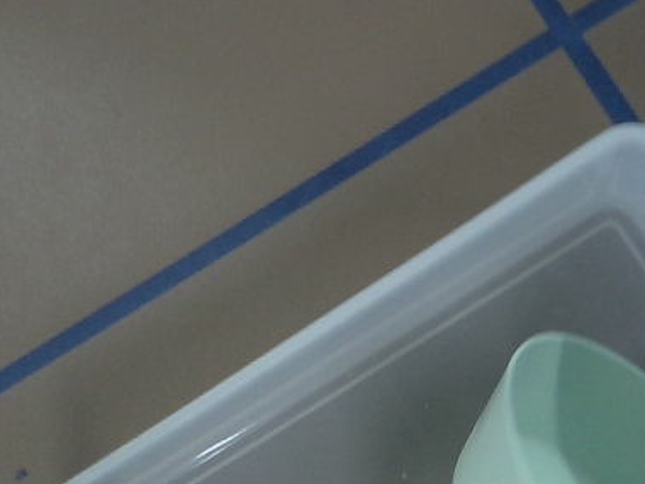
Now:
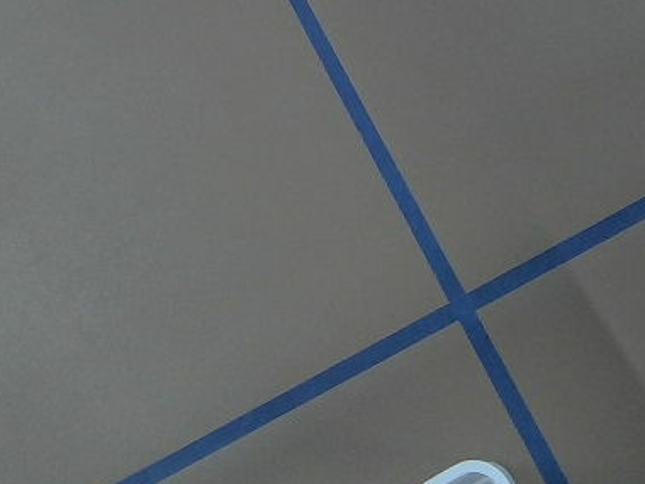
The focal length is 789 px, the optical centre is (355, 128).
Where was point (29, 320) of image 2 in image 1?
[50, 102]
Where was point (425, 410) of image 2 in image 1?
[526, 152]
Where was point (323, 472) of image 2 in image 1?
[407, 234]
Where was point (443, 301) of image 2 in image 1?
[542, 28]
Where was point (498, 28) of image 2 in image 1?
out of view
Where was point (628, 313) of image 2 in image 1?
out of view
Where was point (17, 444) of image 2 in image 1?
[47, 237]
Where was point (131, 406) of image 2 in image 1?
[175, 184]
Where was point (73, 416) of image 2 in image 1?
[109, 201]
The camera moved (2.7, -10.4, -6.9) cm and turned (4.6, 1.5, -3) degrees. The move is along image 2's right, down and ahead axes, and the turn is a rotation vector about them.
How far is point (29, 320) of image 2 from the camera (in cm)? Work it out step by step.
Match in image 1: (50, 102)
Lens distortion: small
Without the rotation = (50, 102) rotated by (-4.6, -1.5, 3) degrees = (26, 149)
Parallax in y = 149 - 320 = -171 px
Pixels from centre = 149 - 128 = 21 px
Depth = (focal length * move down - pixels from centre * move ahead) / parallax = (789 * (-10.4) - 21 * (-6.9)) / (-171) = (-8205.6 - (-144.9)) / (-171) = -8060.7 / (-171) = 47.1 cm
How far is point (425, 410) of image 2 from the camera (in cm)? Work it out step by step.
Match in image 1: (526, 152)
Lens distortion: small
Without the rotation = (526, 152) rotated by (-4.6, -1.5, 3) degrees = (502, 224)
Parallax in y = 224 - 410 = -186 px
Pixels from centre = 224 - 128 = 96 px
Depth = (focal length * move down - pixels from centre * move ahead) / parallax = (789 * (-10.4) - 96 * (-6.9)) / (-186) = (-8205.6 - (-662.4)) / (-186) = -7543.2 / (-186) = 40.6 cm
